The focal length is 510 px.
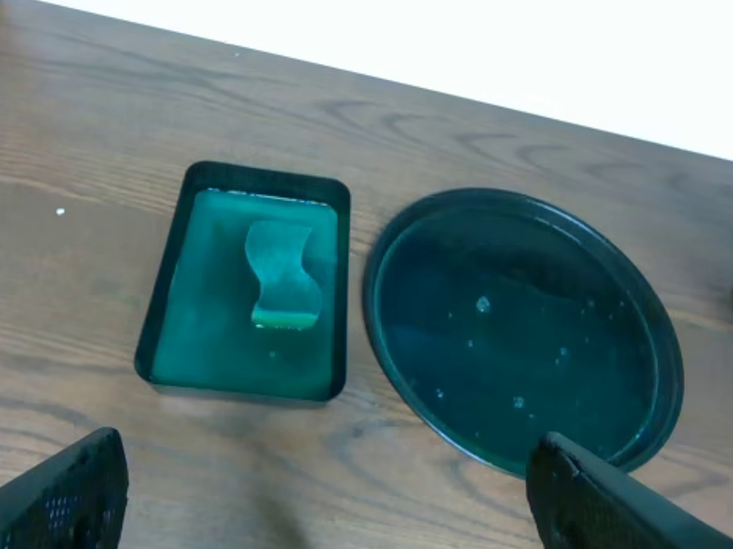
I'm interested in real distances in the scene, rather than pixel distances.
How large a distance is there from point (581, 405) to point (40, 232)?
0.595m

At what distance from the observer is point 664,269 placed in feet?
2.249

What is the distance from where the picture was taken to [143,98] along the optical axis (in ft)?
2.152

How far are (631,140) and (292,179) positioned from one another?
566 mm

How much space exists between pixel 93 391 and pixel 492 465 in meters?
0.370

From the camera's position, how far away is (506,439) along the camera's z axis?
1.634 ft

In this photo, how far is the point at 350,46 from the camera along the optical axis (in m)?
0.743

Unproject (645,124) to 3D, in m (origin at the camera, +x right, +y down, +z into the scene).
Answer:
(0.428, -0.231, 0.815)

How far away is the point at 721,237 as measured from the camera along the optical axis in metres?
0.745

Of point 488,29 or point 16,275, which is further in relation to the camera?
point 488,29

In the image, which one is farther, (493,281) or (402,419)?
(493,281)

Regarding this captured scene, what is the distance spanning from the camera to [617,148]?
0.810 m

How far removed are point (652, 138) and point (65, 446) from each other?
0.899 metres

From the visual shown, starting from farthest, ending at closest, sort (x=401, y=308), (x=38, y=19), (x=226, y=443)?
1. (x=38, y=19)
2. (x=401, y=308)
3. (x=226, y=443)

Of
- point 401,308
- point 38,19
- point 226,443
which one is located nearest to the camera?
point 226,443

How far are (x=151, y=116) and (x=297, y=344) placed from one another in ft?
1.211

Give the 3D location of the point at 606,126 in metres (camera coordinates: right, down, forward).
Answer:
(0.373, -0.232, 0.823)

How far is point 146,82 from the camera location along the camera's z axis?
2.203ft

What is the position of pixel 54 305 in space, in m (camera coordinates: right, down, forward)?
(-0.307, 0.030, 0.476)

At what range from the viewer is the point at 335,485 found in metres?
0.446

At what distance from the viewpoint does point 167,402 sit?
45.1 cm

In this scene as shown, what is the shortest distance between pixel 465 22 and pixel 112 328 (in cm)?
59.4
